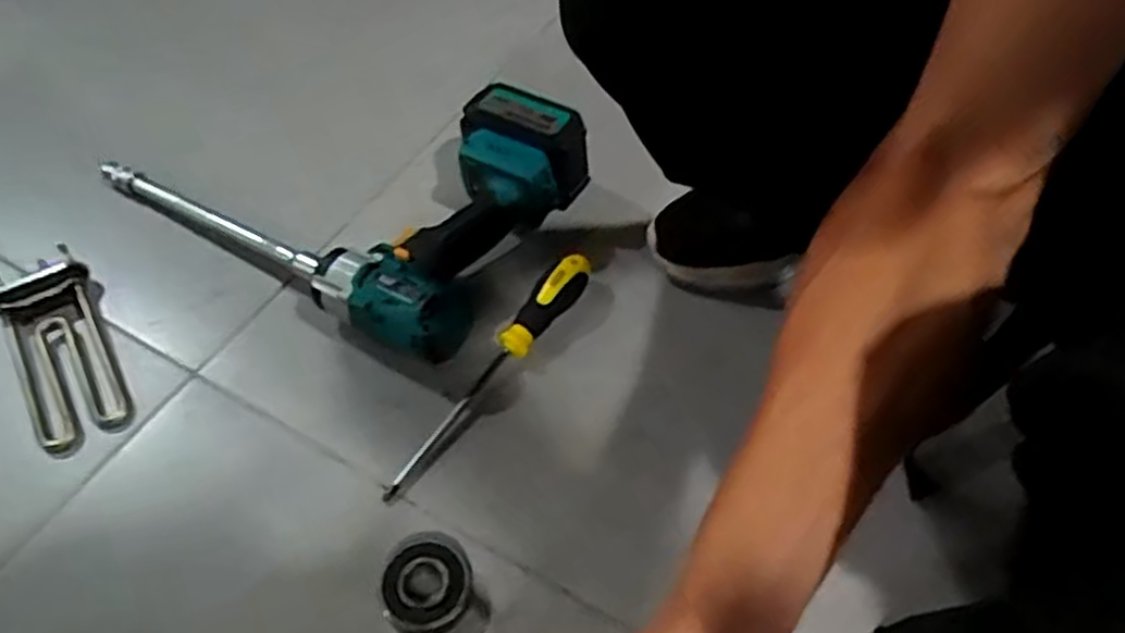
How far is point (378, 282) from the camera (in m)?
0.699
